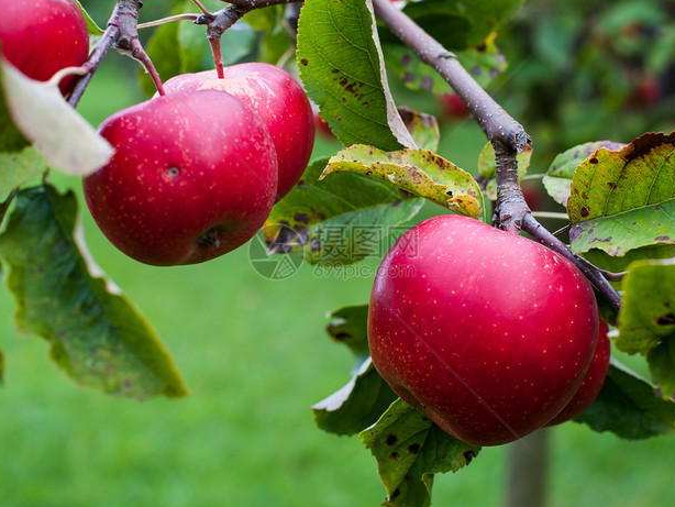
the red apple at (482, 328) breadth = 2.9 inches.
